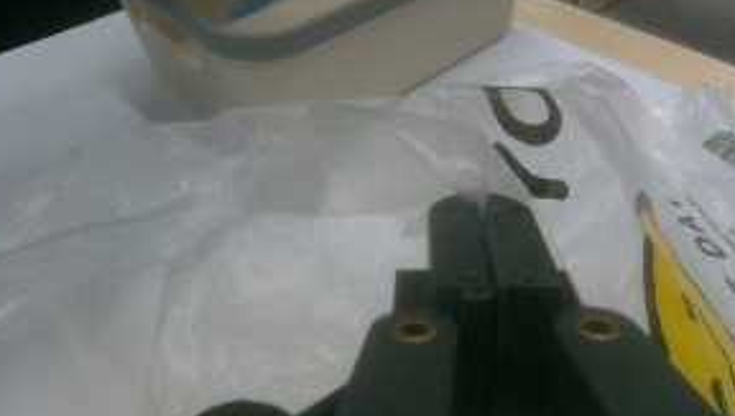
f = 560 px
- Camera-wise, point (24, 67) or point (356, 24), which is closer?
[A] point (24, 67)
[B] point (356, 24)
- B
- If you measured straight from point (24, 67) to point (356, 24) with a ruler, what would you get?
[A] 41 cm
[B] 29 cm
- B
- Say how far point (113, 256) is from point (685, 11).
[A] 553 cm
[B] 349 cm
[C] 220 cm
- C
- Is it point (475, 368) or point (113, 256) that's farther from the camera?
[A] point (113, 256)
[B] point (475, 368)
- A
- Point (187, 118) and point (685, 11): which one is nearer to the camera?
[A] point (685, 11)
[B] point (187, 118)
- B
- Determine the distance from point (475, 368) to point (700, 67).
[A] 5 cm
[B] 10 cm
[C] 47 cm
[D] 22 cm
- C
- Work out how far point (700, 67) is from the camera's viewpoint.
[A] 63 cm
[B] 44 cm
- B
